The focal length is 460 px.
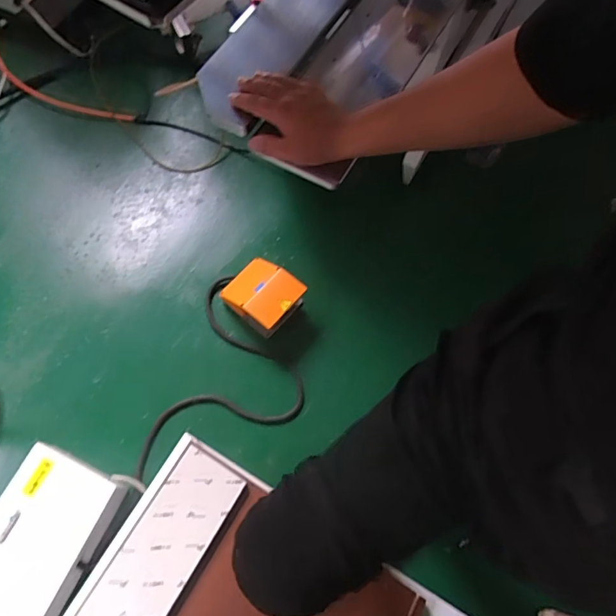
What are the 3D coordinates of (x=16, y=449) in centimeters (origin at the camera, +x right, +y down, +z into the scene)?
(-88.3, 42.7, 133.7)

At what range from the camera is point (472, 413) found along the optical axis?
0.501 metres

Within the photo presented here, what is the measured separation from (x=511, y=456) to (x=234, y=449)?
1.051 meters

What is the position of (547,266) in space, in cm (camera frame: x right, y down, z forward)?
(81.8, -14.6, 168.6)

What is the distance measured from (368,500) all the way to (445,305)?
48.10 inches

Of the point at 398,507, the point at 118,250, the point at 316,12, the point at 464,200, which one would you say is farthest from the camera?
the point at 464,200

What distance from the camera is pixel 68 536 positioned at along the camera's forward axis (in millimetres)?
1140

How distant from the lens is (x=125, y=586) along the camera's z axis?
902 mm

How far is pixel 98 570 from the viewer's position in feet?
2.983

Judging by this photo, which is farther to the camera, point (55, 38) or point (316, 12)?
point (55, 38)

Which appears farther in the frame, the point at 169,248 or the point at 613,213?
the point at 613,213

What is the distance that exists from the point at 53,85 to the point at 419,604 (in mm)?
2111

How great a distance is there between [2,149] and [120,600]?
165.7 centimetres

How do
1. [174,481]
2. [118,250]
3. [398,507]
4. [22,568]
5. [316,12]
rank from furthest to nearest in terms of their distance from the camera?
[118,250]
[22,568]
[174,481]
[316,12]
[398,507]

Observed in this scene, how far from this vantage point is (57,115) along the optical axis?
1.760m

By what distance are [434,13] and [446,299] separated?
2.916 feet

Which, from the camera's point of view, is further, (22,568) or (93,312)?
(93,312)

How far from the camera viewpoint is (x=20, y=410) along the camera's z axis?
4.520ft

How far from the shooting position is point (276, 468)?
1373mm

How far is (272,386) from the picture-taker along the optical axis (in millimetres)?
1450

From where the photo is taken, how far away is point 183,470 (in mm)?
975

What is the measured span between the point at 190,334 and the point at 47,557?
67.8 centimetres

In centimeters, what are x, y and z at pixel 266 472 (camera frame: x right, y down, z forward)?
(-12.5, 48.0, 135.8)
